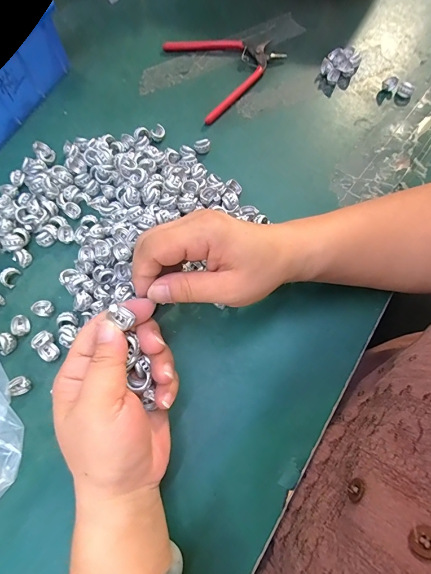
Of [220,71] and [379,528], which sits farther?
[220,71]

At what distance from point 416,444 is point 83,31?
573 mm

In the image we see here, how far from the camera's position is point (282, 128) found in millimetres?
362

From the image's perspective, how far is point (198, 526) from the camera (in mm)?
230

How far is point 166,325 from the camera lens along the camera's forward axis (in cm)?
29.1

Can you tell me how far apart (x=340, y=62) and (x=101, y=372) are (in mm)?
425

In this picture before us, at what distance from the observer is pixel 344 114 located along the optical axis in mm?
372

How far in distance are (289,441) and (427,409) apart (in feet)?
0.343

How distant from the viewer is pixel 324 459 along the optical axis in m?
0.241

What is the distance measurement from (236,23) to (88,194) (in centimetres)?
31.1

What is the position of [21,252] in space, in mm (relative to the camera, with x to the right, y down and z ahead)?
(-183, -32, 308)

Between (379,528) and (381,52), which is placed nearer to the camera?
(379,528)

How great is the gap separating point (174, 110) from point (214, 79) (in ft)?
0.226

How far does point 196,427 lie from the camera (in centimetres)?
25.6

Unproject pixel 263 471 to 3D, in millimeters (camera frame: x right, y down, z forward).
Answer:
(36, 137, 243)

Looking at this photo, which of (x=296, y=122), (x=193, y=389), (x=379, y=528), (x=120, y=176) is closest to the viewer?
(x=379, y=528)

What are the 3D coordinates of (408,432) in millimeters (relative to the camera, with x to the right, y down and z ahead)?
(107, 81, 182)

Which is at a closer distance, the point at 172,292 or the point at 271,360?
the point at 172,292

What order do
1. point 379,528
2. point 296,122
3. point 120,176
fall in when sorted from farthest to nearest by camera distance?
point 296,122 > point 120,176 > point 379,528

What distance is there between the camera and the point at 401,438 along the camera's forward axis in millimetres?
183

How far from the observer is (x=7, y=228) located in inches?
12.18

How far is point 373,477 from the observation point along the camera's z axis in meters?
0.180

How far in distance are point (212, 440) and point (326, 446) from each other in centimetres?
8.7
